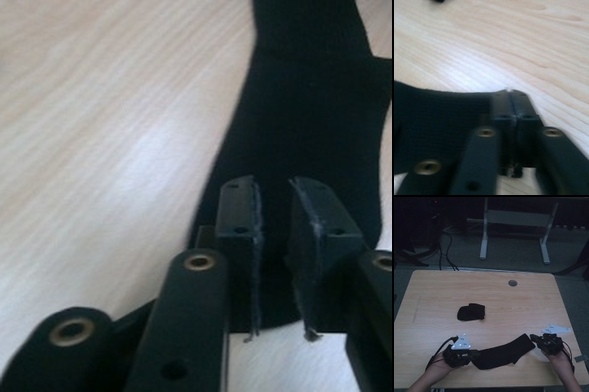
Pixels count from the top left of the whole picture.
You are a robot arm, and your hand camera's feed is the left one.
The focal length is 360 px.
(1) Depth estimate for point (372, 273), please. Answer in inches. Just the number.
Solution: 2.6
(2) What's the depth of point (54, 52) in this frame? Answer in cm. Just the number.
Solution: 20.9
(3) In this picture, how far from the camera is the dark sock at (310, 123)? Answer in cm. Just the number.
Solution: 18.6
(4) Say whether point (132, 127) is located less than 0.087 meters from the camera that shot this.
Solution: nope
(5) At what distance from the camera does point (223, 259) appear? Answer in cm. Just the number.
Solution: 7.2
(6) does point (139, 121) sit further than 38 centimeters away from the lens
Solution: nope
